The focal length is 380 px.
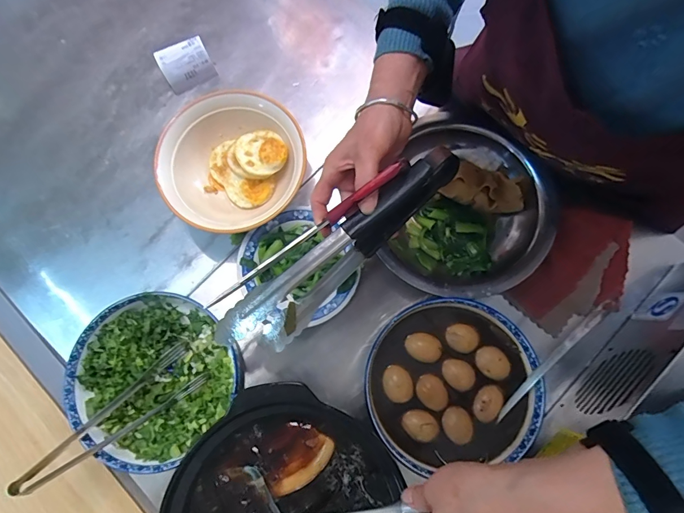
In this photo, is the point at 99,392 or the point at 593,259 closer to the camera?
the point at 99,392

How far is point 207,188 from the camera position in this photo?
1.910 feet

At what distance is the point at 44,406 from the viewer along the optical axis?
20.92 inches

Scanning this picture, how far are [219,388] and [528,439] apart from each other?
395mm

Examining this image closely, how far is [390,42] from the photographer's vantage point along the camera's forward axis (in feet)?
1.250

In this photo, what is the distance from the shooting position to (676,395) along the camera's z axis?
43.2 centimetres

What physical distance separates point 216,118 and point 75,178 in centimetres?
26.0

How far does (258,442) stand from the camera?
475 millimetres

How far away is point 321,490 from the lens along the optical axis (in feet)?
1.522

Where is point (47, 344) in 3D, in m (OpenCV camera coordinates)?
(-0.436, 0.131, 0.551)

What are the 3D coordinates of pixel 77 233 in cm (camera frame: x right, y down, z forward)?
(-42.4, -3.7, 59.9)

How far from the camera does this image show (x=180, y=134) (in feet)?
1.789

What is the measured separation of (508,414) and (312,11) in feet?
2.302

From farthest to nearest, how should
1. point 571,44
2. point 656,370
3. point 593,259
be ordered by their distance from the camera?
point 593,259
point 656,370
point 571,44

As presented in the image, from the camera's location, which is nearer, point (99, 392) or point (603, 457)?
point (603, 457)

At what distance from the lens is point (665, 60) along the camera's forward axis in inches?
8.89

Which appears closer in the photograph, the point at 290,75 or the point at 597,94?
the point at 597,94

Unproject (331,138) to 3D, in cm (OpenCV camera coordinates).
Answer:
(-1.8, -19.9, 64.4)

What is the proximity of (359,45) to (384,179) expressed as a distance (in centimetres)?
40.6

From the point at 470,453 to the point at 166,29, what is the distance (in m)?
0.829

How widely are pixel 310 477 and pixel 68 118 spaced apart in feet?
2.173

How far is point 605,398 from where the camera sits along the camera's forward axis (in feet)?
1.518

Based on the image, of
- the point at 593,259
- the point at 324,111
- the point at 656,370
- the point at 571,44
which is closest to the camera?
the point at 571,44
